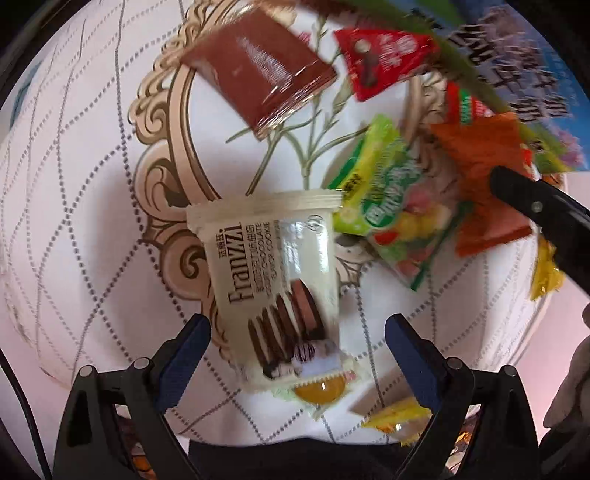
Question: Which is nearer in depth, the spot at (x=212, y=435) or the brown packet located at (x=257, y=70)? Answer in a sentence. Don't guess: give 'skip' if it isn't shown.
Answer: It's the brown packet located at (x=257, y=70).

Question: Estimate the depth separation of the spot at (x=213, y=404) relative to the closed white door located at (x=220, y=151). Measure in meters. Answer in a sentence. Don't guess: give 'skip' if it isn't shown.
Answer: skip

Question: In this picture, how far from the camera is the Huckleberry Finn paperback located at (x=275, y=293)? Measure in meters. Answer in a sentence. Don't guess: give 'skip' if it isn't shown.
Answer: skip

